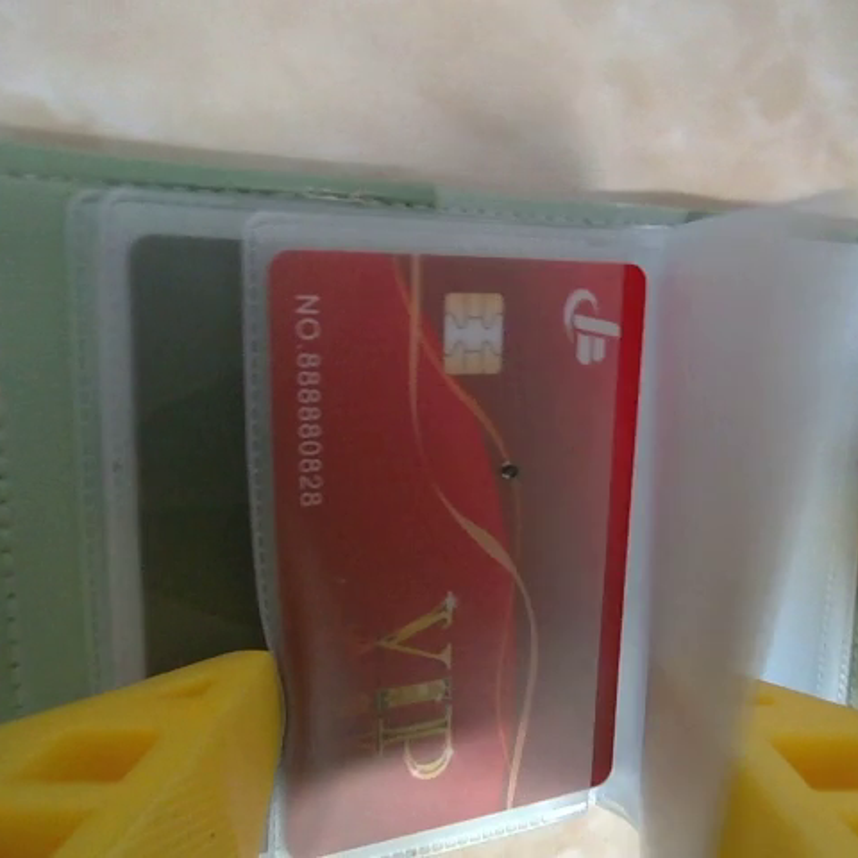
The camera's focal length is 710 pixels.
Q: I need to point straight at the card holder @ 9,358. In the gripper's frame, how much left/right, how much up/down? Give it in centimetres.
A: 5.3 centimetres to the left and 4.4 centimetres up
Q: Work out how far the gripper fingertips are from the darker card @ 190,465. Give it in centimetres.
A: 4.6 centimetres
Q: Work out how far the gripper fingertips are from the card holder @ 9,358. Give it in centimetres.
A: 7.0 centimetres
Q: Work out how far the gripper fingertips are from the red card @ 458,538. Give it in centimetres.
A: 2.0 centimetres
